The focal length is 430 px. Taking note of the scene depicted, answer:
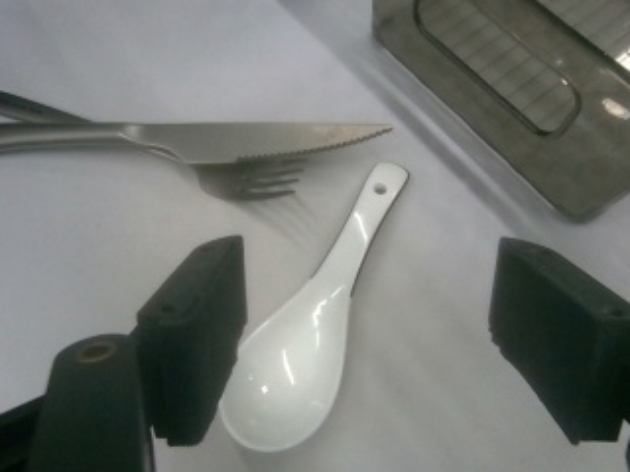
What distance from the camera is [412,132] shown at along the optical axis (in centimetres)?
21.2

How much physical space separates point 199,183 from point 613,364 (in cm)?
18.4

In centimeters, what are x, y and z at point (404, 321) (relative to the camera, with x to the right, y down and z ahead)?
(3.8, 3.6, 18.1)

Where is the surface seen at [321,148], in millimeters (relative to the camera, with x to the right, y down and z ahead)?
(3, -39, 193)

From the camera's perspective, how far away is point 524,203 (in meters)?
0.194

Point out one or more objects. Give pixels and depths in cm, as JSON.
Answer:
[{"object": "white spoon", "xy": [308, 333], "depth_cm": 17.1}]

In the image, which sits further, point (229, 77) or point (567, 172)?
point (229, 77)

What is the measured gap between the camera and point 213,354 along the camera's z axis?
0.261 feet

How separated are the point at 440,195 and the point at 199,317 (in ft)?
0.500

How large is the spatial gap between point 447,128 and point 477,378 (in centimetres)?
11.8

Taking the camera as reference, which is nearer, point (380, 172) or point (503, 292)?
point (503, 292)

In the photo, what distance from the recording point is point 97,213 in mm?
211

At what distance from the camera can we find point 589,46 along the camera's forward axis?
0.129m

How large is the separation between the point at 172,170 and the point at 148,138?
1.8cm

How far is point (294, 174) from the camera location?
209mm

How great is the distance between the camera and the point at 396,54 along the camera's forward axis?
0.222 meters

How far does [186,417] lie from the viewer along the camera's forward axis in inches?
2.83

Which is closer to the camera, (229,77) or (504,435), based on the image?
(504,435)
